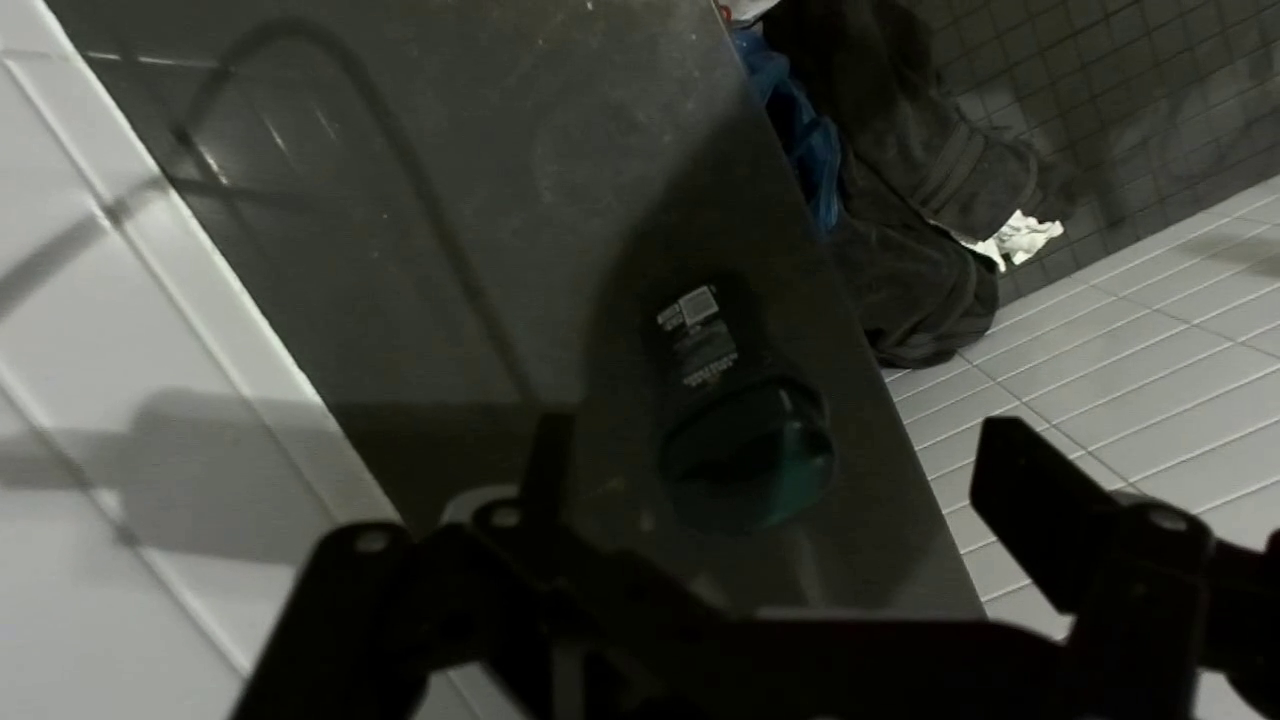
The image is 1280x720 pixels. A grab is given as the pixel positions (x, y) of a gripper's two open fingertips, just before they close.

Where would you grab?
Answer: [[648, 320], [818, 521]]

